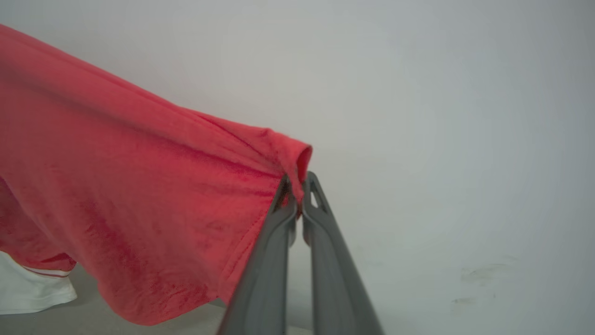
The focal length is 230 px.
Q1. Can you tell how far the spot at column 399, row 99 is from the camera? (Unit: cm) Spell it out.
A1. Thirty-two centimetres

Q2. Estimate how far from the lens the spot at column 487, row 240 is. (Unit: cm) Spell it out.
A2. Forty centimetres

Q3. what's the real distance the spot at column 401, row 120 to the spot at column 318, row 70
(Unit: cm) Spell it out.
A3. Fourteen centimetres

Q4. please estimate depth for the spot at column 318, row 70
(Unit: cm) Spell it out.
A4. Thirty-one centimetres

